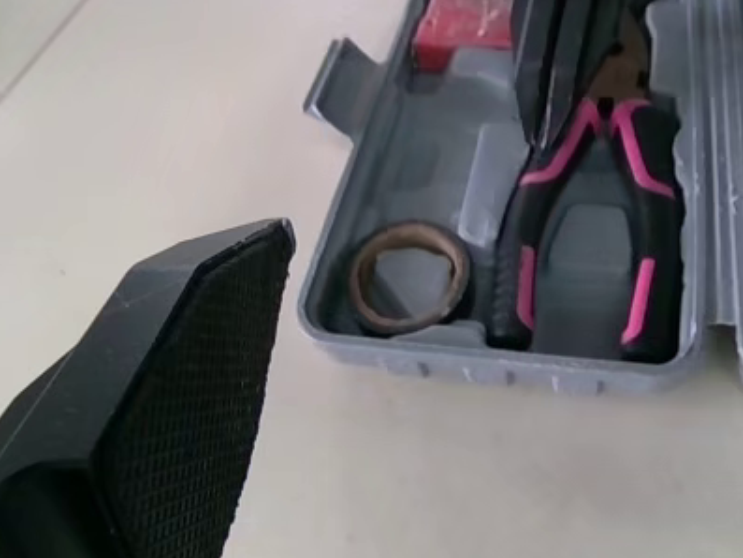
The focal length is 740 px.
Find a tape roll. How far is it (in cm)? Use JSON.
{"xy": [408, 234], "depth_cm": 24.3}
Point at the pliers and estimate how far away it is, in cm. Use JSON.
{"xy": [616, 111], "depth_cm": 26.0}
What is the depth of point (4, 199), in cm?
29.0
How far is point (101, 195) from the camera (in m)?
0.285
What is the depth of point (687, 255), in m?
0.223
